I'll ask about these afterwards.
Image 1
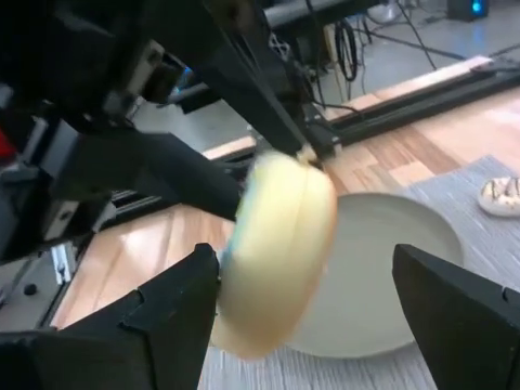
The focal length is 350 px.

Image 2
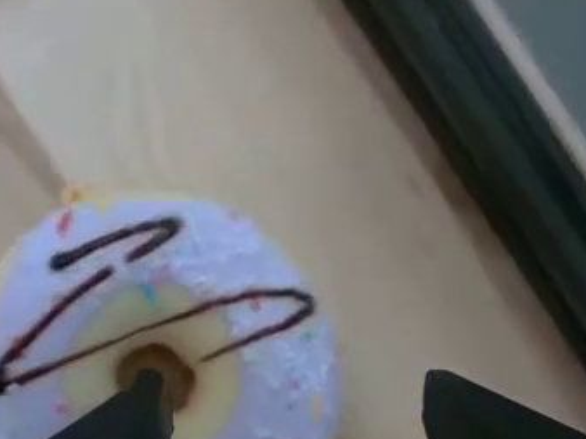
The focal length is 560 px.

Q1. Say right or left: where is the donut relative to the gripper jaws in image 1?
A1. Right

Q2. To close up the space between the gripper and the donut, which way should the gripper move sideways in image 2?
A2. Left

